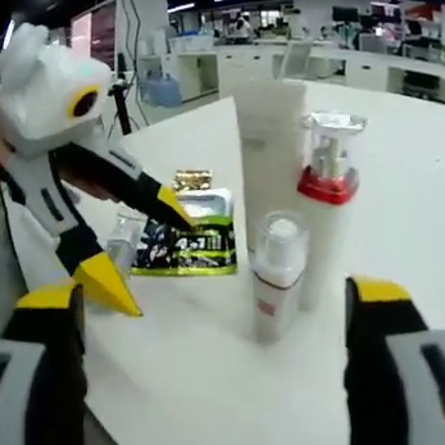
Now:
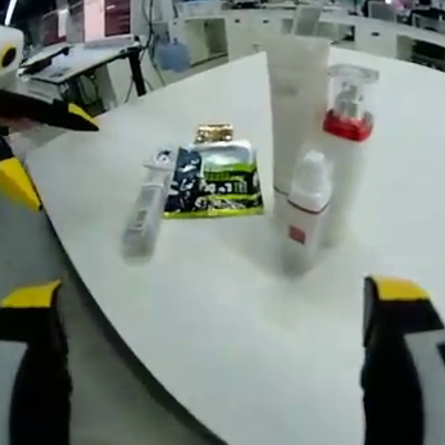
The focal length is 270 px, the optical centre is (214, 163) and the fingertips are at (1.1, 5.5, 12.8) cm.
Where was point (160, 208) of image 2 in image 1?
[127, 264]
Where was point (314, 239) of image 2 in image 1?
[285, 311]
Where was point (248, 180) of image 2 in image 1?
[222, 234]
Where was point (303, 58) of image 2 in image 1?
[276, 107]
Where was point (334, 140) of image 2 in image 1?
[310, 203]
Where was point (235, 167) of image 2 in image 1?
[210, 220]
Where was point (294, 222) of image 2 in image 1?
[262, 296]
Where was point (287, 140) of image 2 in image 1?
[258, 201]
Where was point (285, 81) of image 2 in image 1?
[255, 134]
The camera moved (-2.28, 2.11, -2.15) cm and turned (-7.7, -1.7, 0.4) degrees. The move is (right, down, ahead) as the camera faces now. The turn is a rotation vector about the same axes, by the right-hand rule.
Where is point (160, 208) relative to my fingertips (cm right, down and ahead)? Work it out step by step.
Same point in image 1: (127, 264)
Lens distortion: too large to triangulate
Depth ≈ 30.0 cm
Right of the camera = (x − centre x) × depth / focal length = (160 − 214) × 30.0 / 270 = -6.0 cm
Down from the camera = (y − centre y) × depth / focal length = (208 − 163) × 30.0 / 270 = 5.0 cm
Offset = (right, down, depth) − fingertips = (-6.0, 5.0, 30.0) − (1.1, 5.5, 12.8) = (-7.1, -0.5, 17.2) cm
If I closed now, would that point be between the fingertips? no
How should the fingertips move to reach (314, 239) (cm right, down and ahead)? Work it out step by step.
Same point in image 1: (285, 311)
Lens distortion: too large to triangulate
Depth ≈ 19.5 cm
Right of the camera ≈ 7.9 cm
Down from the camera ≈ 5.9 cm
Offset = (right, down, depth) − fingertips = (7.9, 5.9, 19.5) − (1.1, 5.5, 12.8) = (6.8, 0.4, 6.7) cm
If I closed now, would that point be between the fingertips? no
